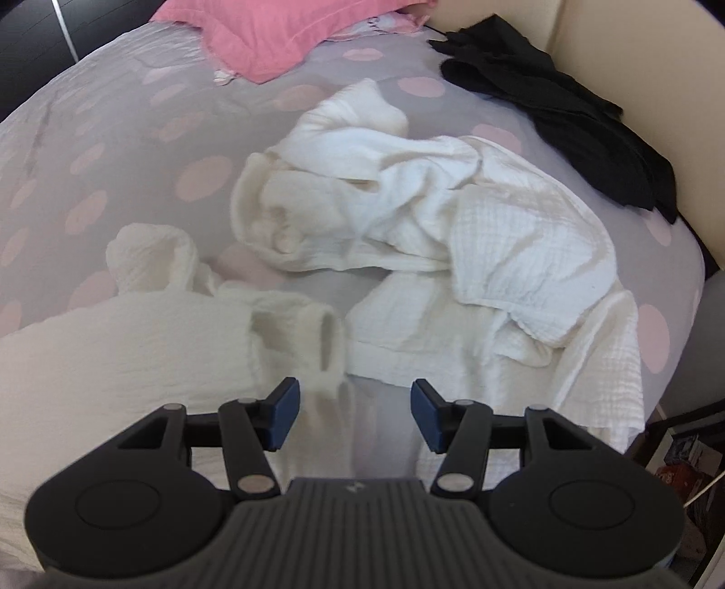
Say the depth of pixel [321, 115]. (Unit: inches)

10.4 inches.

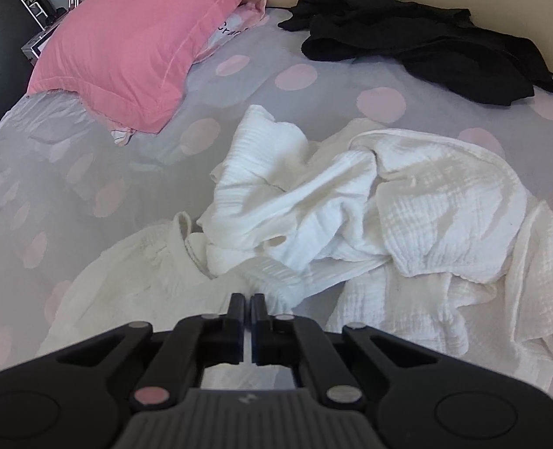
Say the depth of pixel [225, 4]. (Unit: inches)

22.5 inches.

